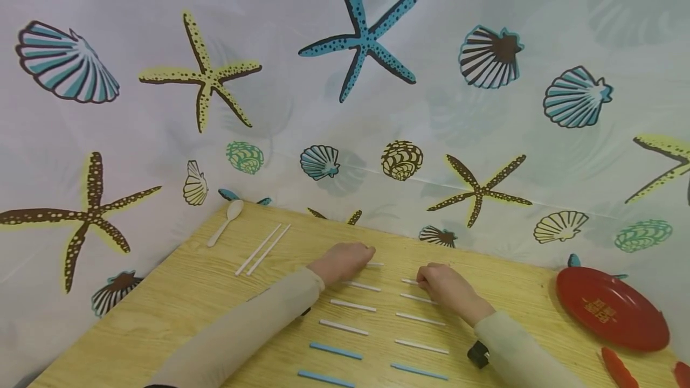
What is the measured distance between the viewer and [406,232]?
0.698m

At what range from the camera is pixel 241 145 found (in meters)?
0.627

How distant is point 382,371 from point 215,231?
1.521 ft

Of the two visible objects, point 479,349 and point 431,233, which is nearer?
point 479,349

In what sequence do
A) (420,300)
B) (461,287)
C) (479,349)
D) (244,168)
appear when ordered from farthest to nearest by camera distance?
(244,168) → (420,300) → (461,287) → (479,349)

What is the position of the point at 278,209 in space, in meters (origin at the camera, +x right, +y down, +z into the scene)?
(-0.219, 0.049, 0.728)

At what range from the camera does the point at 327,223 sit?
0.711 m

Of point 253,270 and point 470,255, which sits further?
point 470,255

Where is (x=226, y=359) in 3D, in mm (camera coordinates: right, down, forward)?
(-158, 211, 327)

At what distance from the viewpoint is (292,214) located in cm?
72.0

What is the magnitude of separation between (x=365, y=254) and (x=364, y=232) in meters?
0.179

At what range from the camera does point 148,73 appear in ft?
1.504

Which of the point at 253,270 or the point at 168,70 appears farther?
the point at 253,270

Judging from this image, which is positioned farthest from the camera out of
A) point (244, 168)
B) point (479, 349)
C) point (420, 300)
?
point (244, 168)

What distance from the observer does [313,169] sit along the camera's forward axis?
63.0cm

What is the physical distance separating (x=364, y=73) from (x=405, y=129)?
130 millimetres

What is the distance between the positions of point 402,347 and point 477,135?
43.0 cm

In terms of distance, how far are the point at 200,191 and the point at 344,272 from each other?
0.368 metres

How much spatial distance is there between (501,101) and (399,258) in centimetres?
40.2

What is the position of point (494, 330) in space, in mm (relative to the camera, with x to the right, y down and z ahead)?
(191, 224, 419)

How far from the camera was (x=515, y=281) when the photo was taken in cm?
63.8

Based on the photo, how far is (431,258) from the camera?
0.664 metres

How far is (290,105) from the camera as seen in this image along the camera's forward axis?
55.0 centimetres
